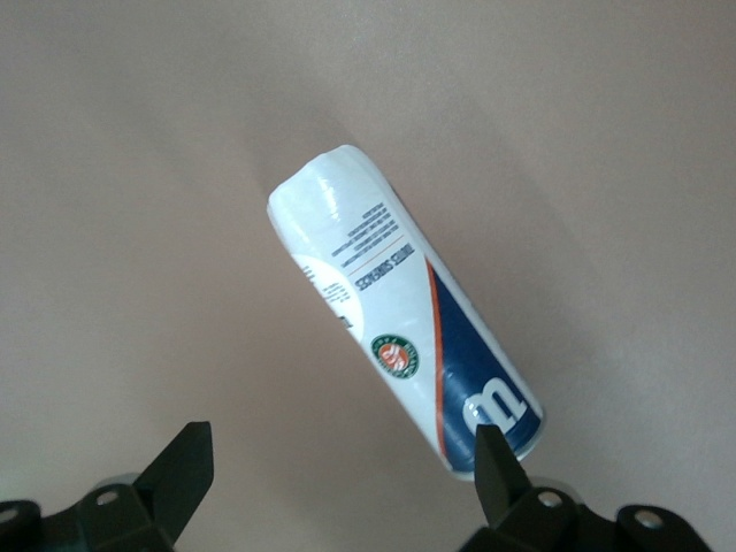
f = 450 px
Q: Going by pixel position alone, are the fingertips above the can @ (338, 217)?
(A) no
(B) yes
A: (A) no
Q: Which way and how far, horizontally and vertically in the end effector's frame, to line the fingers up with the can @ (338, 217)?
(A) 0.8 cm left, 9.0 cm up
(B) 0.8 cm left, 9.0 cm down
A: (A) 0.8 cm left, 9.0 cm up
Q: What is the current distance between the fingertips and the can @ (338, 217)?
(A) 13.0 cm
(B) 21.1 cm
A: (A) 13.0 cm
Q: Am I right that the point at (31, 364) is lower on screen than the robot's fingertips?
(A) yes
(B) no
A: (B) no
